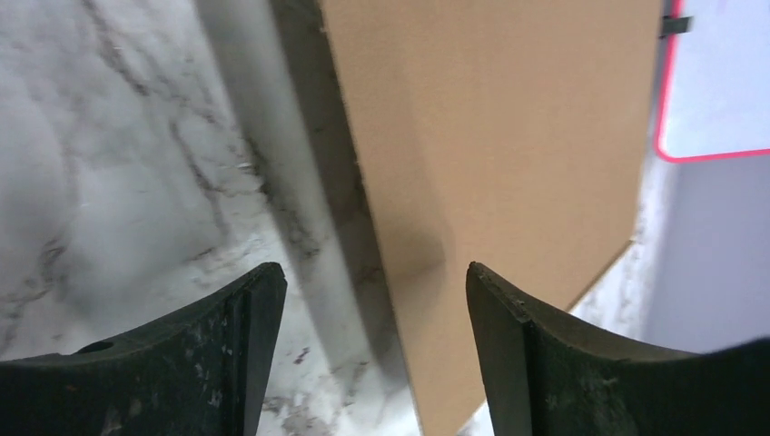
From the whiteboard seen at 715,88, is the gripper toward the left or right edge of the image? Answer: left
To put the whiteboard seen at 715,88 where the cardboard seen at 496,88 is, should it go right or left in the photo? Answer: left
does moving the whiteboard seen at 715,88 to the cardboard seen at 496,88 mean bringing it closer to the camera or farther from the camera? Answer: closer
